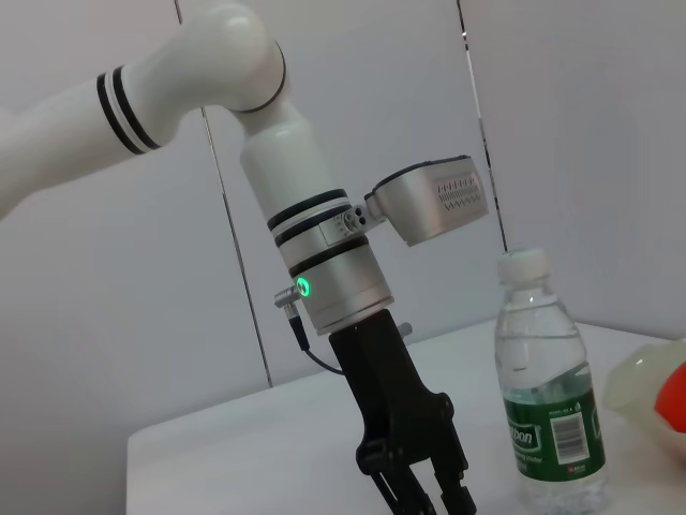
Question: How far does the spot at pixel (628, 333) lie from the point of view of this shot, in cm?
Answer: About 79.5 cm from the camera.

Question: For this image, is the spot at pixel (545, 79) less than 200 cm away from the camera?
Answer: Yes.

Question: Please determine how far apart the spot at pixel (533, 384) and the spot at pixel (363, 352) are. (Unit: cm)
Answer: It comes to 11.7 cm.

